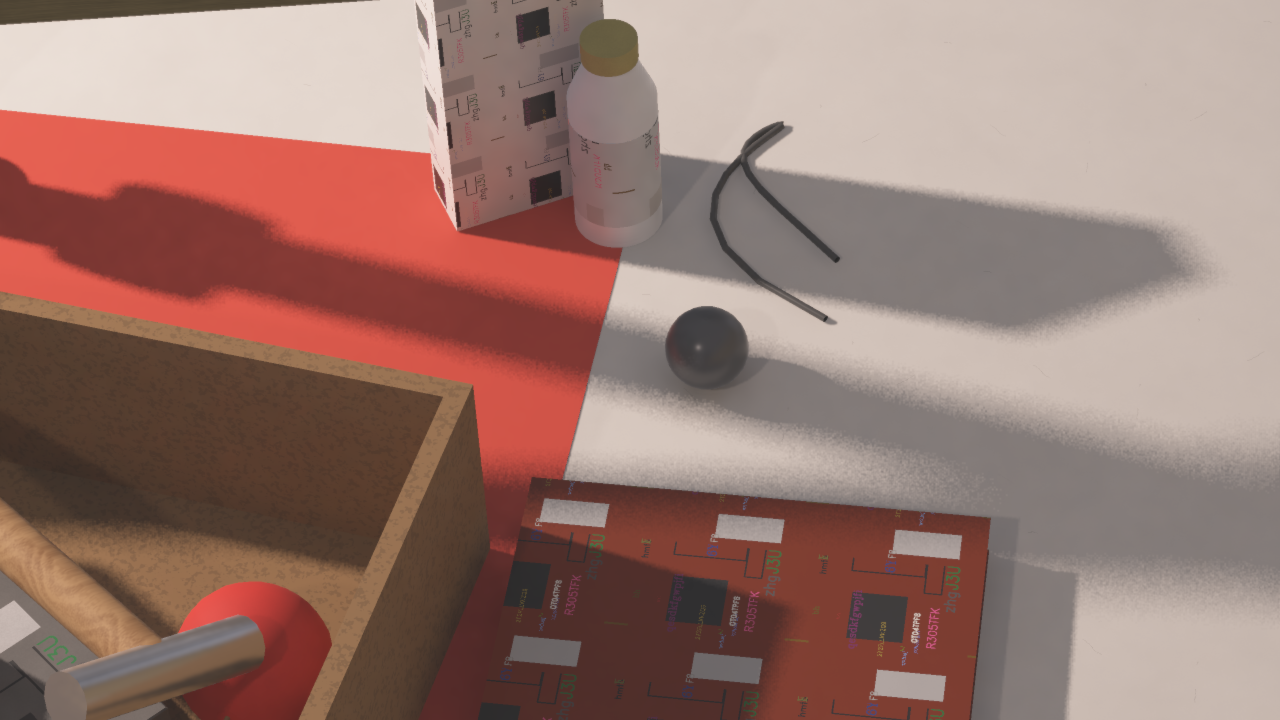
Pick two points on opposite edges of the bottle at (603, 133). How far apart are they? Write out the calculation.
Physical size ≈ 4.6 cm
Endpoints: (569, 135), (658, 130)
Apparent size = √((658 - 569)² + (135 - 130)²) = 89 px
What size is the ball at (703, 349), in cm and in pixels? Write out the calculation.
Physical size ≈ 4.2 cm
Endpoints: (677, 376), (736, 318)
Apparent size = √((736 - 677)² + (376 - 318)²) = 83 px
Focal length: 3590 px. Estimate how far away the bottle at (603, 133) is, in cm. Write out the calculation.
Distance from the camera = focal length × physical size / apparent size = 3590 × 4.6 / 89 = 185.6 cm
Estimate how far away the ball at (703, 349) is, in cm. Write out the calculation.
Distance from the camera = focal length × physical size / apparent size = 3590 × 4.2 / 83 = 181.7 cm
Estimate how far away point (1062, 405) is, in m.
1.82
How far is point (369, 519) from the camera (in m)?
1.77
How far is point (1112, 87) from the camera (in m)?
1.99
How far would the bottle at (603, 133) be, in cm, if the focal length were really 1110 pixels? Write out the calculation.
Distance from the camera = focal length × physical size / apparent size = 1110 × 4.6 / 89 = 57.4 cm
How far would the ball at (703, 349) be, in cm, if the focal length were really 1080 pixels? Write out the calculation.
Distance from the camera = focal length × physical size / apparent size = 1080 × 4.2 / 83 = 54.7 cm
